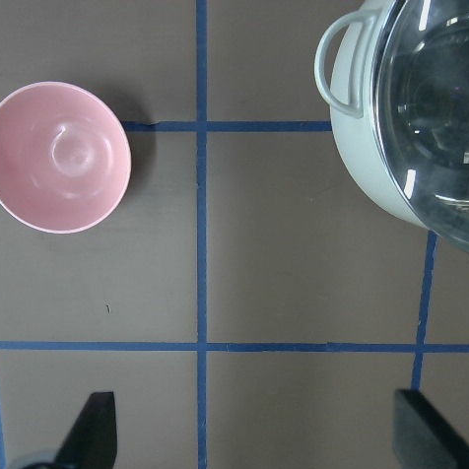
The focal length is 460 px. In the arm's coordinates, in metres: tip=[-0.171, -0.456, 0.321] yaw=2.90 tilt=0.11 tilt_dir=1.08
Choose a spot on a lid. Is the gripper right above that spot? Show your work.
Lid: at (451, 93)
Spot straight below the gripper: (236, 228)
Error right in the picture ~ 0.189 m
Error up in the picture ~ 0.130 m
Picture right, in the arm's axes = (cos(yaw), sin(yaw)) = (cos(2.90), sin(2.90)) = (-0.971, 0.239)
Picture up, in the arm's axes = (-sin(yaw), cos(yaw)) = (-0.239, -0.971)
Move = error right * picture right + error up * picture up = 0.189 * (-0.971, 0.239) + 0.130 * (-0.239, -0.971) = (-0.215, -0.081) m
New position = tip + move = (-0.171, -0.456) + (-0.215, -0.081) = (-0.386, -0.537) m
Distance to move = sqrt((-0.215)**2 + (-0.081)**2) = 0.230 m
Lined up (within 0.02 m)? 0.230 >= 0.02, so no
